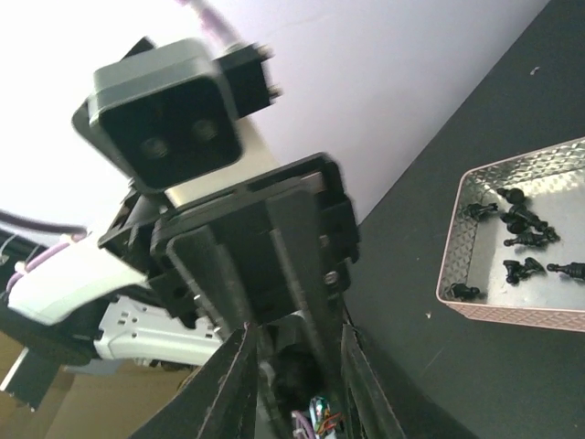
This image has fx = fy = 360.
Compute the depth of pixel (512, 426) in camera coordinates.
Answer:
316 mm
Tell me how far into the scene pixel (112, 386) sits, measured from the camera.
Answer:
2421 mm
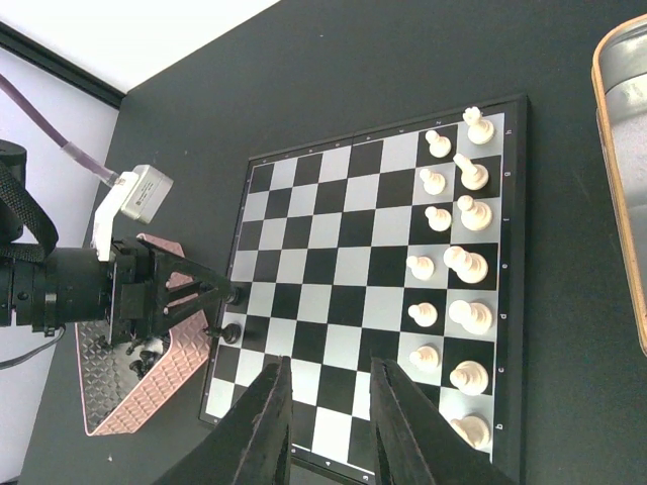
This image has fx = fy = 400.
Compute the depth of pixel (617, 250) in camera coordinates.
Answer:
227 mm
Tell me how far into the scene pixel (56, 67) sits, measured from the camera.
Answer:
732 mm
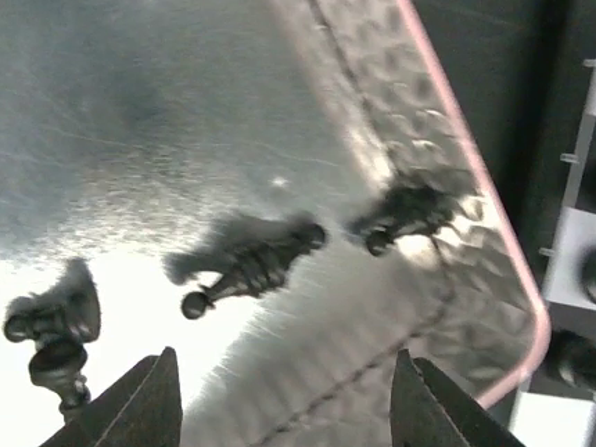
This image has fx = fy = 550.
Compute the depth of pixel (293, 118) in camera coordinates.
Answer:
162 mm
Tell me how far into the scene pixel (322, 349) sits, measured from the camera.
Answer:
175 mm
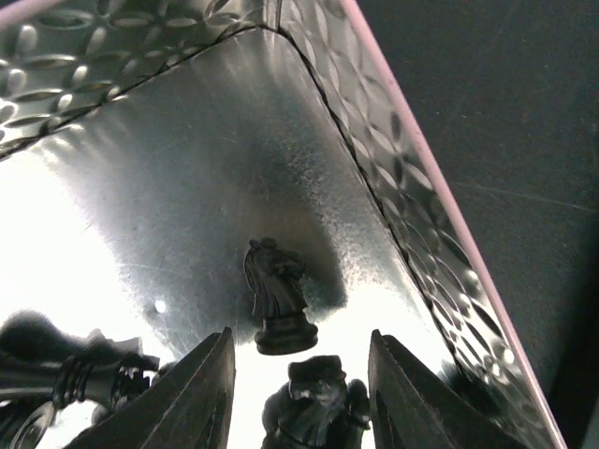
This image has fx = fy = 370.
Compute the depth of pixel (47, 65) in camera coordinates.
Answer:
69 mm
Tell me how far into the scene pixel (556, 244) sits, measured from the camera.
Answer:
122 mm
